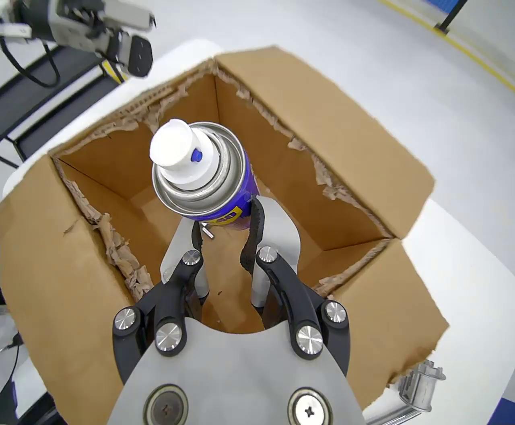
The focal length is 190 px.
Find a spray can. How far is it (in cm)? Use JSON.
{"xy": [202, 176], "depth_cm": 7.9}
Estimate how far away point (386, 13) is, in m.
1.645
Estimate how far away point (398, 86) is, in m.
1.365
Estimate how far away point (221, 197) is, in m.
0.088
